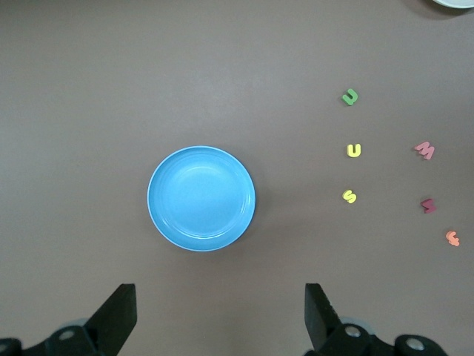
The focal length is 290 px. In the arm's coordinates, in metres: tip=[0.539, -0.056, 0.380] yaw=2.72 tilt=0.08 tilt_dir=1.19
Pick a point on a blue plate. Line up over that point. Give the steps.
Blue plate: at (201, 190)
Where the gripper would land: (233, 180)
Error right in the picture ~ -0.060 m
Error up in the picture ~ -0.019 m
Picture right, in the arm's axes = (cos(yaw), sin(yaw)) = (cos(2.72), sin(2.72)) = (-0.912, 0.409)
Picture up, in the arm's axes = (-sin(yaw), cos(yaw)) = (-0.409, -0.912)
Move = error right * picture right + error up * picture up = -0.060 * (-0.912, 0.409) + (-0.019) * (-0.409, -0.912) = (0.062, -0.007) m
Target = tip + move = (0.539, -0.056) + (0.062, -0.007) = (0.601, -0.063) m
Distance to move = sqrt(0.062**2 + (-0.007)**2) = 0.062 m
Lined up before moving (within 0.02 m)? 0.062 >= 0.02, so no
